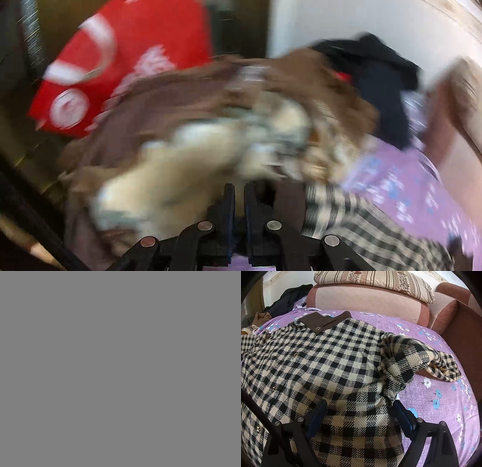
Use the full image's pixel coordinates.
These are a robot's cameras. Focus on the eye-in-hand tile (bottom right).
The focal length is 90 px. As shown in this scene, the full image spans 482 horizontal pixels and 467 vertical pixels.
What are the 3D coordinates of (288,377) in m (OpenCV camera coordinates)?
(-0.133, 0.004, 0.135)

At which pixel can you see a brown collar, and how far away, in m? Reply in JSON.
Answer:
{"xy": [325, 321], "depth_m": 0.245}

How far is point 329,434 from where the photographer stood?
0.091 meters

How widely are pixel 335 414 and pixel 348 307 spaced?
0.532 m

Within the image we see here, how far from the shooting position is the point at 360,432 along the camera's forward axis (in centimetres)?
9.4

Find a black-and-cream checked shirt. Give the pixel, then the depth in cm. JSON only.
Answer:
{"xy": [331, 364], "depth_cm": 16.8}

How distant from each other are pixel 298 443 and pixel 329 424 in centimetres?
5.9

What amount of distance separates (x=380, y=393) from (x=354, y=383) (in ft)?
0.156

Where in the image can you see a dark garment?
(290,296)

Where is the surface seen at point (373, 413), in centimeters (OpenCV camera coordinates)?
(1.6, 4.7, 10.5)

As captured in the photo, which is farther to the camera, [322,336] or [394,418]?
[322,336]

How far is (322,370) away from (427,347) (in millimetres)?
177

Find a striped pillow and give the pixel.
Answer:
(373, 278)

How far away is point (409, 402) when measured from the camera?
13.9cm

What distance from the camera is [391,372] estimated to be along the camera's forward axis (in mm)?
107

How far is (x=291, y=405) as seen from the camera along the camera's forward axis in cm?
10.4

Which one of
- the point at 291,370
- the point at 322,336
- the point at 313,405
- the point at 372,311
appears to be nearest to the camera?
the point at 313,405

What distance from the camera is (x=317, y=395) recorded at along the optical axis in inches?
4.99

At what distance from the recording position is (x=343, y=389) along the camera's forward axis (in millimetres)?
142

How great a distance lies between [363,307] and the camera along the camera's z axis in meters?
0.416

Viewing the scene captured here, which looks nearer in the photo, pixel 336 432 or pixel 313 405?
pixel 336 432
